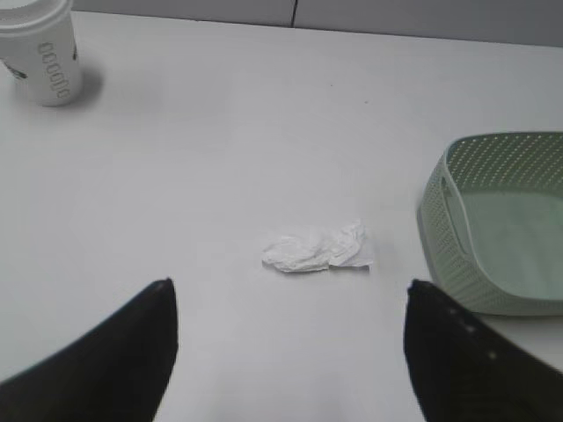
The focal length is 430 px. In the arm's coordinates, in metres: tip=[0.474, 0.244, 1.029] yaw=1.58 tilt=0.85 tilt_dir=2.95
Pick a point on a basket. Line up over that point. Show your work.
Basket: at (491, 207)
Spot straight below the gripper: (212, 384)
Offset right in the image ≈ 0.282 m
Offset up in the image ≈ 0.180 m
Image right, in the arm's axes = (cos(yaw), sin(yaw)) = (cos(1.58), sin(1.58)) = (-0.009, 1.000)
Image up, in the arm's axes = (-sin(yaw), cos(yaw)) = (-1.000, -0.009)
Move = offset right * image right + offset up * image up = 0.282 * (-0.009, 1.000) + 0.180 * (-1.000, -0.009) = (-0.183, 0.280) m
New position = tip + move = (0.474, 0.244) + (-0.183, 0.280) = (0.291, 0.524) m
Distance to move = sqrt((-0.183)^2 + 0.280^2) = 0.334 m
Lined up already (within 0.02 m)? 0.334 >= 0.02, so no
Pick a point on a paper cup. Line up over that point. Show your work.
Paper cup: at (38, 46)
Spot straight below the gripper: (212, 384)
Offset right in the image ≈ -0.178 m
Offset up in the image ≈ 0.266 m
Image right, in the arm's axes = (cos(yaw), sin(yaw)) = (cos(1.58), sin(1.58)) = (-0.009, 1.000)
Image up, in the arm's axes = (-sin(yaw), cos(yaw)) = (-1.000, -0.009)
Move = offset right * image right + offset up * image up = -0.178 * (-0.009, 1.000) + 0.266 * (-1.000, -0.009) = (-0.264, -0.180) m
New position = tip + move = (0.474, 0.244) + (-0.264, -0.180) = (0.210, 0.064) m
Distance to move = sqrt((-0.264)^2 + (-0.180)^2) = 0.320 m
Lined up already (within 0.02 m)? 0.320 >= 0.02, so no
